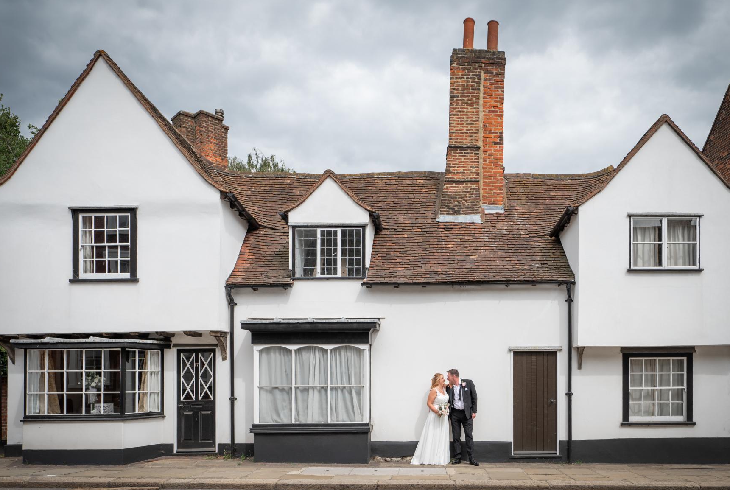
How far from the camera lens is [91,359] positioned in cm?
1351

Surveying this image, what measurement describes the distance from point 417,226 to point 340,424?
200 inches

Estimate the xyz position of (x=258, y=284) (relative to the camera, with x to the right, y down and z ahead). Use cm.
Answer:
(-234, 87, 1393)

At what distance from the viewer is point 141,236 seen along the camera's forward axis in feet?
45.3

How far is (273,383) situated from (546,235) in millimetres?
7140

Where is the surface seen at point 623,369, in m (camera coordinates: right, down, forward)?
(5.52, 2.66, 13.52)

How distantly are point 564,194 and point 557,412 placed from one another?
584 cm

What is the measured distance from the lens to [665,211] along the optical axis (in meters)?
13.5

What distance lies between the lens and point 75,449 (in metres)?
13.1

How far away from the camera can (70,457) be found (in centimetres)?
1303

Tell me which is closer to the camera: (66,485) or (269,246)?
(66,485)

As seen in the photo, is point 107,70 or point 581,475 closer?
point 581,475

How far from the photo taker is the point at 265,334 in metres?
13.5

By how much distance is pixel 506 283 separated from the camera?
44.8 feet

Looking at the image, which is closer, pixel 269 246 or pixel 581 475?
pixel 581 475

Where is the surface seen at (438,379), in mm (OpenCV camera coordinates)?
(1534, 2803, 13155)

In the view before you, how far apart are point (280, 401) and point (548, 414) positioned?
18.8ft

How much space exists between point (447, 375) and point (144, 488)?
20.5 ft

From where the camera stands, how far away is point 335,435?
13.2 metres

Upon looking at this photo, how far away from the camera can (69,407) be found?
43.6 feet

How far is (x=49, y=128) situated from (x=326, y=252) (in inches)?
263
